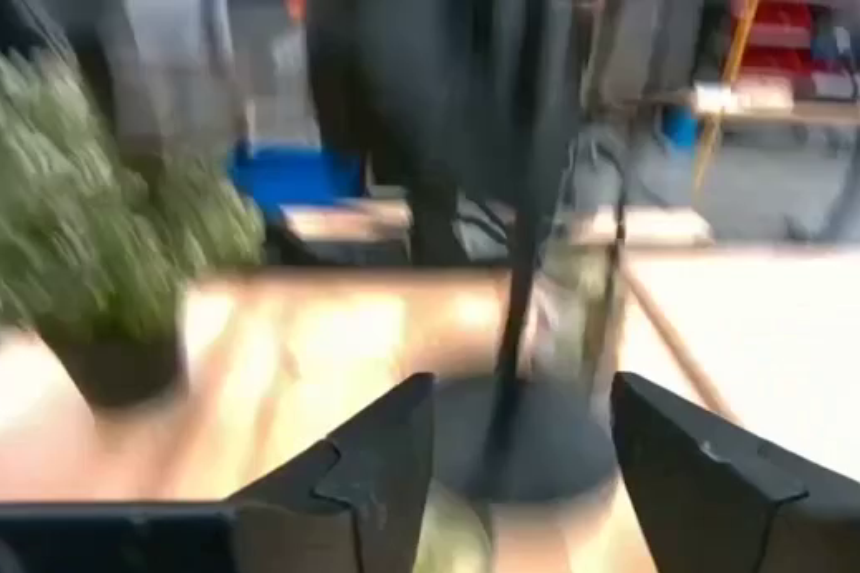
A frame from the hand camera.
Tell me how much farther the gripper must advance to line up with the plant at (85, 249). Round it.
~18 cm
The plant at (85, 249) sits on which side of the fingers, left or right?
left
